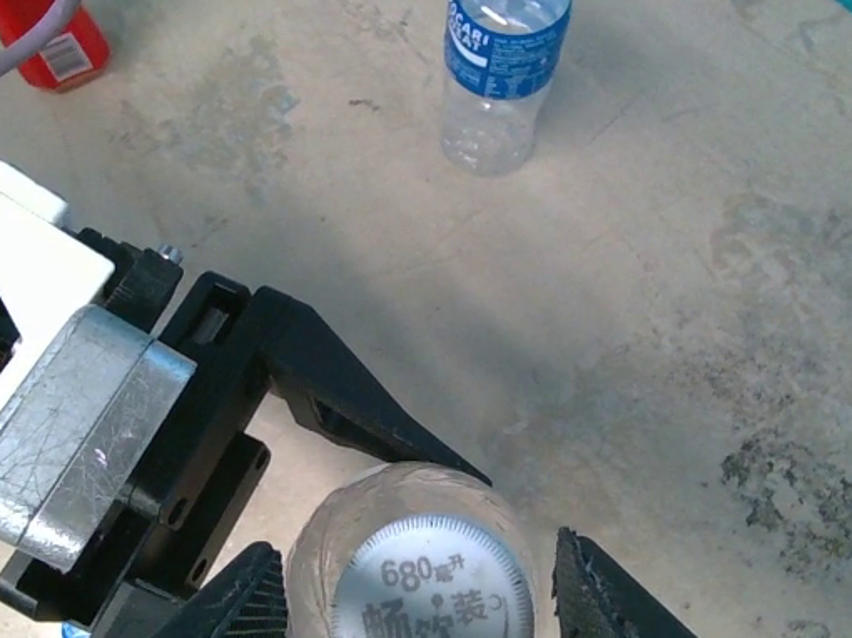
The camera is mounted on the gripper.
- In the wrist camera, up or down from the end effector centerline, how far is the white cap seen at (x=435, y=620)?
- 0.7 cm down
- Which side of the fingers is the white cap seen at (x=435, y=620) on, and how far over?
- 0.2 cm right
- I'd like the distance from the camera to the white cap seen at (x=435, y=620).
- around 9.6 cm
